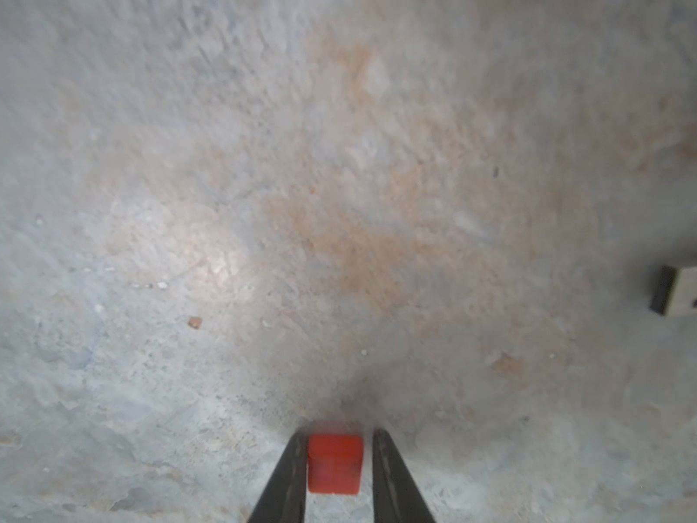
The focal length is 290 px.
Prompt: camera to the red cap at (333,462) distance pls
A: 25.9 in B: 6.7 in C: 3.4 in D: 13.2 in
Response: C: 3.4 in

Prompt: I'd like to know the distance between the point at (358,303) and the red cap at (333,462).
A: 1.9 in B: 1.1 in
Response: A: 1.9 in

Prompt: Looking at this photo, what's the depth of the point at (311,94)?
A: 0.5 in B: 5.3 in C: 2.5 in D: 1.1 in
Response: C: 2.5 in

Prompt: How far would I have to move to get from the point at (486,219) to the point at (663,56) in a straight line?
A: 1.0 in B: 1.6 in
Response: B: 1.6 in

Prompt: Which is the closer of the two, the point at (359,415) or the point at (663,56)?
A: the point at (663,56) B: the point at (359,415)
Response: A: the point at (663,56)

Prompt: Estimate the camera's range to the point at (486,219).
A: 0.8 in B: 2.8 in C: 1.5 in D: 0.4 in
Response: B: 2.8 in

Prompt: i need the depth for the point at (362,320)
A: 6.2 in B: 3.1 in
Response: B: 3.1 in

